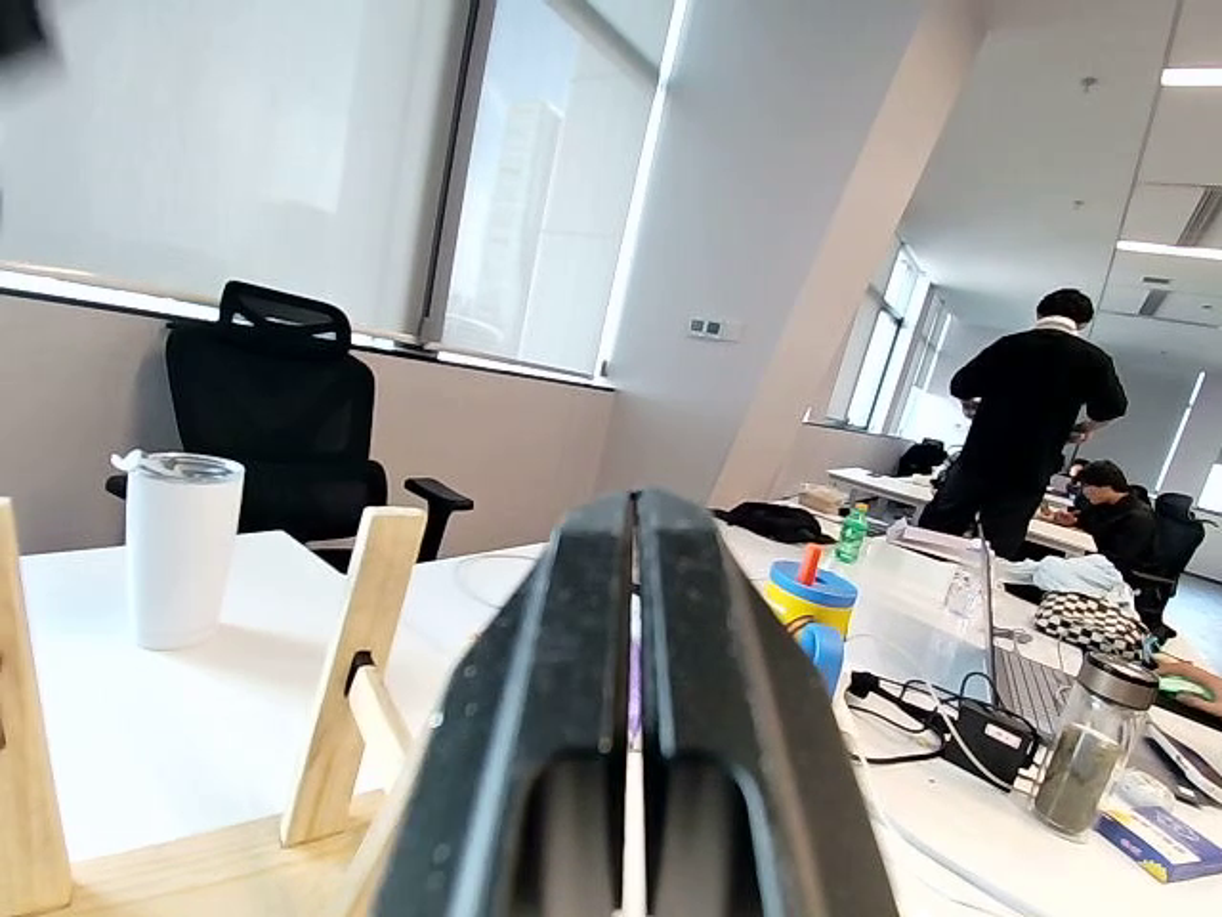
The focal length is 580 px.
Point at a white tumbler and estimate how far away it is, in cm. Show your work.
Position in the image: (182, 543)
Edges: (179, 453), (179, 648)
Size in the image = 648 − 453 = 195 px
Actual size ≈ 18.2 cm
Distance = focal length × actual size / size in the image = 580 × 18.2 / 195 = 54.1 cm
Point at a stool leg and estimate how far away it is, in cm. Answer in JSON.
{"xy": [358, 669], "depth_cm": 25.0}
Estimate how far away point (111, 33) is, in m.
1.191
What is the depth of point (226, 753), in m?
0.441
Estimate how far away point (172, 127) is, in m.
1.330
